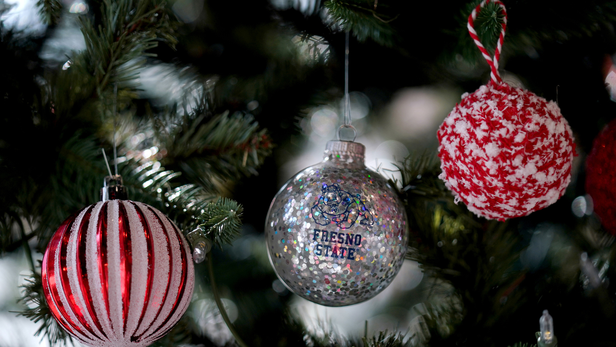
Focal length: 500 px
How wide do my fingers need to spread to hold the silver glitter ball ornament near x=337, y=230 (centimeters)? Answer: Approx. 8.0 cm
